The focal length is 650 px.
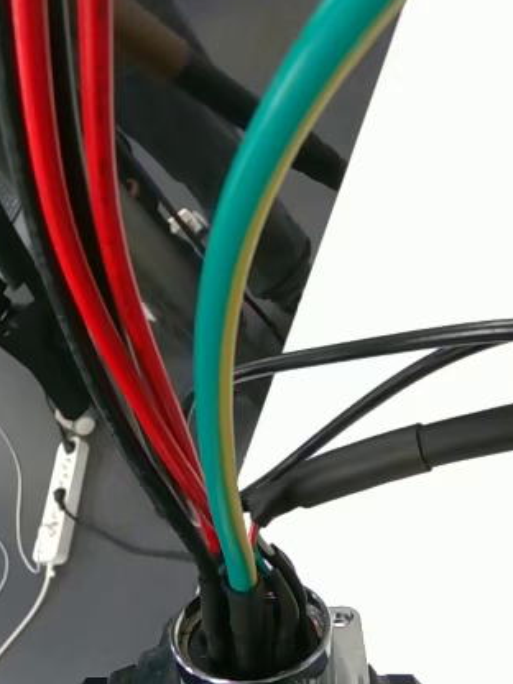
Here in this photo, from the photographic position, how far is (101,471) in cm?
136.8

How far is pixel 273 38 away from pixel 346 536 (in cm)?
201.9

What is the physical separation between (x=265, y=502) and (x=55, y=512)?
132.1cm

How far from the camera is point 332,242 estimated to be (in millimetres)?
460

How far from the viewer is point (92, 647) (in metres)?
1.081

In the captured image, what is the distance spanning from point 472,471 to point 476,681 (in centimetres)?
9.8

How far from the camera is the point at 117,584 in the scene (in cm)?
113.8

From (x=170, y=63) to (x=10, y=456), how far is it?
43.92 inches

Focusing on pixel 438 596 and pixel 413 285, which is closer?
pixel 438 596

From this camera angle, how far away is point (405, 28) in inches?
22.04

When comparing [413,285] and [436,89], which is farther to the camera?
[436,89]

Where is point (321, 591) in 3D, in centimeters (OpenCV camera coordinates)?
(3.3, 12.7, 31.8)

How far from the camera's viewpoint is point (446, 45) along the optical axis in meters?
0.518

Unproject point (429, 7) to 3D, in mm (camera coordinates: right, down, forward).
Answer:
(144, -276, 557)

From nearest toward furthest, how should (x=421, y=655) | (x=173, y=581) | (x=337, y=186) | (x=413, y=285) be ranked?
(x=421, y=655) → (x=413, y=285) → (x=337, y=186) → (x=173, y=581)

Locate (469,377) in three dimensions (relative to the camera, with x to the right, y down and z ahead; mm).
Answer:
(114, 19, 344)

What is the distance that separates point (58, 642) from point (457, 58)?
3.612ft

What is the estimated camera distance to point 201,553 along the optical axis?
3.21 inches

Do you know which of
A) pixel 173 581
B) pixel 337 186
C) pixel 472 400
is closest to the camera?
pixel 472 400

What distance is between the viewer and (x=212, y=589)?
3.33 inches

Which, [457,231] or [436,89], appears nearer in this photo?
[457,231]

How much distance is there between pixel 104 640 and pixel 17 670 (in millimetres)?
197

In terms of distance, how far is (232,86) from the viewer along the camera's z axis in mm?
740
